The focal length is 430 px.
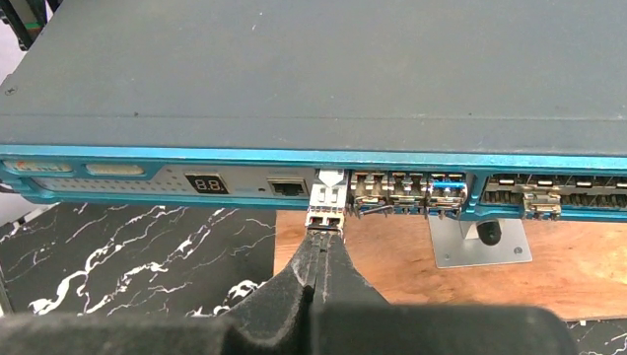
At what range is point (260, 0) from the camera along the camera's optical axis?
216 millimetres

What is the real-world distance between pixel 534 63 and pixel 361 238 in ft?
1.045

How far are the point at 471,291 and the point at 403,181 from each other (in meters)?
0.310

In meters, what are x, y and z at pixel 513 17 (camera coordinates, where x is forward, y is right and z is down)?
(0.184, 0.088, -0.070)

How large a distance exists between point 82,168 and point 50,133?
20 mm

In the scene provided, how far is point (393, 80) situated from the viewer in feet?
0.566

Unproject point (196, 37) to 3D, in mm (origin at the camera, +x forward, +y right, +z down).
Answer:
(205, -54, -65)

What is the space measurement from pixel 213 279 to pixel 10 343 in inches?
18.03

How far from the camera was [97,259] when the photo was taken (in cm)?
50.3

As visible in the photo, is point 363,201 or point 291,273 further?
point 363,201

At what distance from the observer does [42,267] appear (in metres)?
0.507

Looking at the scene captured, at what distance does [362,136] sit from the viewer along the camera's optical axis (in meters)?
0.159

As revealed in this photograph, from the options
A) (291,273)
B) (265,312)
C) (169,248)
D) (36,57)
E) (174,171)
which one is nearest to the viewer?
(265,312)

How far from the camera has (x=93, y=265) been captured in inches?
19.66

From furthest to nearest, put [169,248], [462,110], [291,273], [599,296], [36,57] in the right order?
[169,248]
[599,296]
[36,57]
[462,110]
[291,273]

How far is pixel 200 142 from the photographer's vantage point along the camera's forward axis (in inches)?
6.73

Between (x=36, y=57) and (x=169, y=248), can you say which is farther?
(x=169, y=248)

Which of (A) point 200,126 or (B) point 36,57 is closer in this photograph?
(A) point 200,126

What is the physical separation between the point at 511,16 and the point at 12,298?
0.559m

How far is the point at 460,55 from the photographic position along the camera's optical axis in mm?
175

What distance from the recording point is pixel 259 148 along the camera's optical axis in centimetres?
16.4

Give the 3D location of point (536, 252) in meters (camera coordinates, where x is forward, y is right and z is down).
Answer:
(0.428, 0.234, 0.079)
